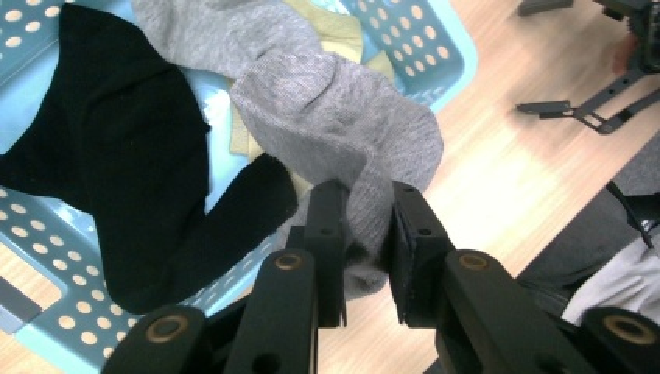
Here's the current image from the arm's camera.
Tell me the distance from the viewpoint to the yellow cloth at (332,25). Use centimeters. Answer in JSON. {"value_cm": 25.6}
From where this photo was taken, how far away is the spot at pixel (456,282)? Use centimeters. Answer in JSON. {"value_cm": 6.5}
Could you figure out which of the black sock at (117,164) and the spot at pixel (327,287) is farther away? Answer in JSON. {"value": "black sock at (117,164)"}
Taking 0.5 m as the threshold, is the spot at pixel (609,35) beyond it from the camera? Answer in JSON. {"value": false}
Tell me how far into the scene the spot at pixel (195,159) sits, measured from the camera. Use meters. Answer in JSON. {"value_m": 0.252}
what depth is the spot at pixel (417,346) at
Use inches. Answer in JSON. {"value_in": 12.5}
